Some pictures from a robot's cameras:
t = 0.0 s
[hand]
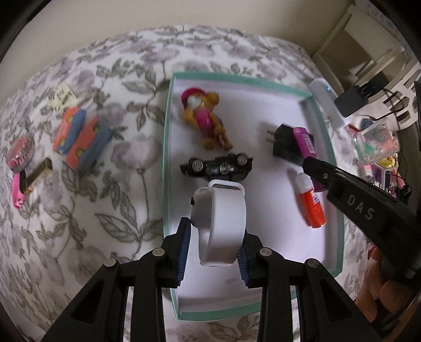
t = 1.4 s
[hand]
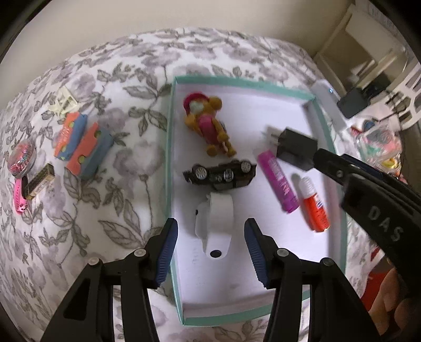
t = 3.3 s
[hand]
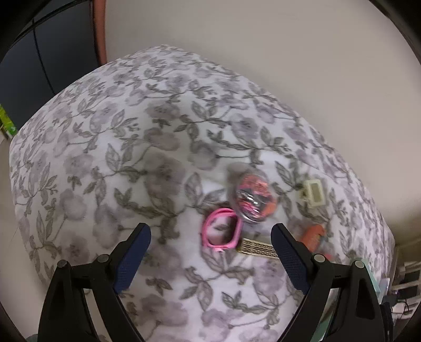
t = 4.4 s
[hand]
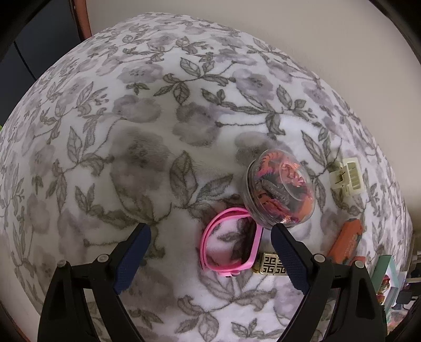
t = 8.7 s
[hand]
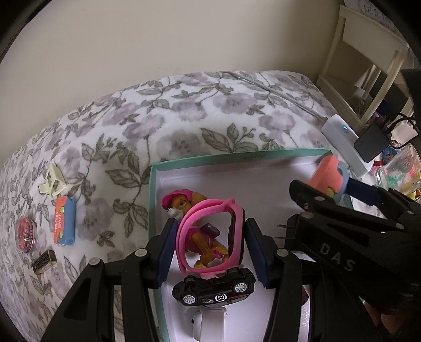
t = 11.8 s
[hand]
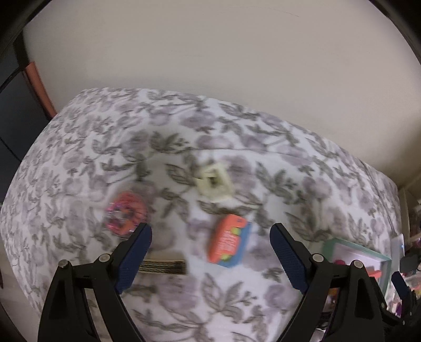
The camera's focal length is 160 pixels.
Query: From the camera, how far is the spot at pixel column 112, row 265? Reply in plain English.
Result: The distance from the camera to the spot at pixel column 112, row 265 is 64 mm.
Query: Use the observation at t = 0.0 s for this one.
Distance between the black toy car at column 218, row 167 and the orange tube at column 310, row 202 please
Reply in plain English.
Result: The actual distance between the black toy car at column 218, row 167 and the orange tube at column 310, row 202 is close to 125 mm.
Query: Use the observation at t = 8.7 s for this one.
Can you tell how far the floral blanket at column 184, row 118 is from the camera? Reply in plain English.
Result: The floral blanket at column 184, row 118 lies at roughly 233 mm from the camera.
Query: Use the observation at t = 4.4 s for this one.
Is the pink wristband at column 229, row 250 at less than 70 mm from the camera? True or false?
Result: false
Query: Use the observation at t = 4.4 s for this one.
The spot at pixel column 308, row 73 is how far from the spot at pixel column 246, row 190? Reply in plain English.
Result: From the spot at pixel column 246, row 190 to the spot at pixel column 308, row 73 it is 310 mm.
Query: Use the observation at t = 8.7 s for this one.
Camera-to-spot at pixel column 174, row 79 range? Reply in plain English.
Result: The spot at pixel column 174, row 79 has a depth from the camera of 286 mm.
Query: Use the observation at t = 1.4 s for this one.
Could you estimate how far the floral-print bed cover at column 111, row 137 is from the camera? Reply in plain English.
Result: The floral-print bed cover at column 111, row 137 appears at a camera distance of 168 mm.
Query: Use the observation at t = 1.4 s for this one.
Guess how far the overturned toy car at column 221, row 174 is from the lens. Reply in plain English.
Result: From where the picture was taken, the overturned toy car at column 221, row 174 is about 150 mm away.
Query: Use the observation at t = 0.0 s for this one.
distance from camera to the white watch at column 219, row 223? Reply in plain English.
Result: The white watch at column 219, row 223 has a depth from the camera of 83 mm.
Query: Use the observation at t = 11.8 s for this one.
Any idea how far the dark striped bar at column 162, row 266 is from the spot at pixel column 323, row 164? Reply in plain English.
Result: The direct distance between the dark striped bar at column 162, row 266 and the spot at pixel column 323, row 164 works out to 342 mm.
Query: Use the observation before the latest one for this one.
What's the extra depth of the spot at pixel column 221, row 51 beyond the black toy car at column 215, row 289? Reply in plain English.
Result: The range offset of the spot at pixel column 221, row 51 beyond the black toy car at column 215, row 289 is 167 mm.
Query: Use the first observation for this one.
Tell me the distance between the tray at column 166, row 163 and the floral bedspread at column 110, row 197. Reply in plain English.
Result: The straight-line distance between the tray at column 166, row 163 and the floral bedspread at column 110, row 197 is 80 mm.
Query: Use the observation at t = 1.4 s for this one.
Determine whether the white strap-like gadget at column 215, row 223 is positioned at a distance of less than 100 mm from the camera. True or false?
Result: false
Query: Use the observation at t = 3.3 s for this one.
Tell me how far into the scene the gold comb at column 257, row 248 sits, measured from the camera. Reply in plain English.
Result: From the lens, the gold comb at column 257, row 248 is about 203 mm away.
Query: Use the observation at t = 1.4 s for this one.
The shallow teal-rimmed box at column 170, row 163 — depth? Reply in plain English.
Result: Measured from the camera, the shallow teal-rimmed box at column 170, row 163 is 161 mm away.
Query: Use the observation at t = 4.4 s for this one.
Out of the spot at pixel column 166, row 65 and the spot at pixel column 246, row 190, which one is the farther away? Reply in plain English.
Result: Depth comparison of the spot at pixel column 166, row 65 and the spot at pixel column 246, row 190: the farther is the spot at pixel column 166, row 65.
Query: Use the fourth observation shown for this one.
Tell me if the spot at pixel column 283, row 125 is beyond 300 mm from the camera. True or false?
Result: false
